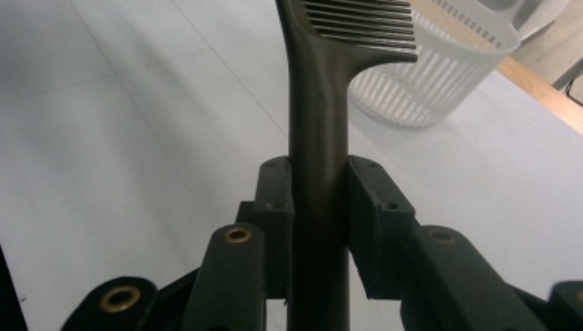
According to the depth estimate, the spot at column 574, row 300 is 5.6 centimeters from the camera.
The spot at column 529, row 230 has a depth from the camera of 27.1 centimeters.
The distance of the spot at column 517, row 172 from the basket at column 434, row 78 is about 13.5 centimeters.
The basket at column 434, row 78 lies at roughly 25.9 centimeters from the camera.
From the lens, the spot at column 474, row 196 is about 28.1 centimeters away.
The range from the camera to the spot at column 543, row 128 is 35.7 centimeters.
